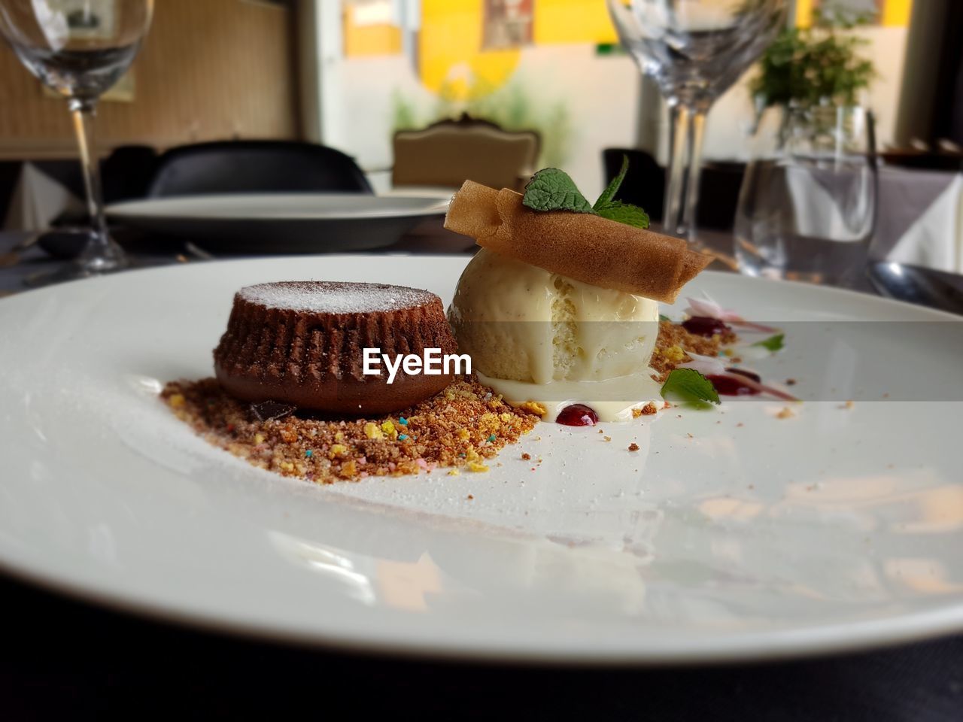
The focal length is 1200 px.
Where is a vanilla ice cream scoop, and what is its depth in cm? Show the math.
Position in the image: (554, 337)
Edge pixels: (454, 296), (659, 389)
Size in the image = sqrt((659 - 454)**2 + (389 - 296)**2) = 225 px
Actual size ~ 7.6 cm
Depth = focal length * actual size / size in the image = 1200 * 7.6 / 225 = 40.5 cm
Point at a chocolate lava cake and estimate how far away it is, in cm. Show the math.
Position in the image: (329, 344)
Edge pixels: (214, 350), (454, 343)
Size in the image = sqrt((454 - 214)**2 + (350 - 343)**2) = 240 px
Actual size ~ 7.5 cm
Depth = focal length * actual size / size in the image = 1200 * 7.5 / 240 = 37.5 cm
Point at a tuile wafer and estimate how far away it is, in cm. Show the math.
Position in the image: (576, 243)
Edge pixels: (449, 208), (694, 277)
Size in the image = sqrt((694 - 449)**2 + (277 - 208)**2) = 255 px
Actual size ~ 8.2 cm
Depth = focal length * actual size / size in the image = 1200 * 8.2 / 255 = 38.6 cm
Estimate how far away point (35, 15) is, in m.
0.49
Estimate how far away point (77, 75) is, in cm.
50.8
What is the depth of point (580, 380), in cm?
41.0
